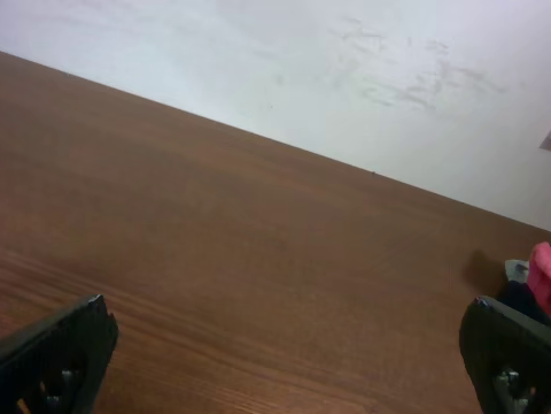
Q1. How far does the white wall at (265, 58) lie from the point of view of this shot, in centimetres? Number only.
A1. 56.2

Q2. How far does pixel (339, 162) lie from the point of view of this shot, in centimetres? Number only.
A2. 62.1

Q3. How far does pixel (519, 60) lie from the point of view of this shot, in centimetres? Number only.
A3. 50.8

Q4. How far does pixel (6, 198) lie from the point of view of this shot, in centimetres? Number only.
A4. 35.1

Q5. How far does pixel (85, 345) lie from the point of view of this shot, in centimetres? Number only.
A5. 8.5

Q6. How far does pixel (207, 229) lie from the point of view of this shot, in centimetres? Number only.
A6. 39.0

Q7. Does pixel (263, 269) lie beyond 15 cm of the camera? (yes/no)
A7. yes

